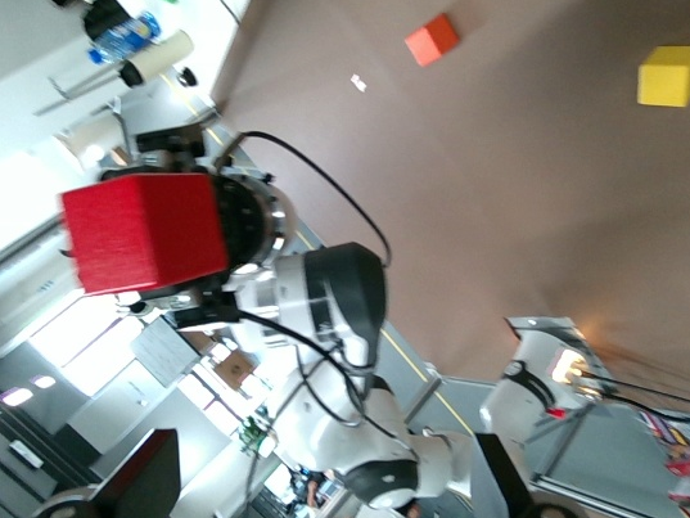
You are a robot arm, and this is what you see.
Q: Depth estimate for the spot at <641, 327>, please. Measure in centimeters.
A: 90.6 centimeters
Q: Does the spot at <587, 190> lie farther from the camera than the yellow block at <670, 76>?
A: yes
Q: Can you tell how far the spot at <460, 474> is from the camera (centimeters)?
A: 97.1 centimeters
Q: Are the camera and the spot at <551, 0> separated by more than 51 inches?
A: no
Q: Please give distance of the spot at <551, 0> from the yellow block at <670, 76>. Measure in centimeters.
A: 18.3 centimeters
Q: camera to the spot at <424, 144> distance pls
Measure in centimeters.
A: 99.1 centimeters
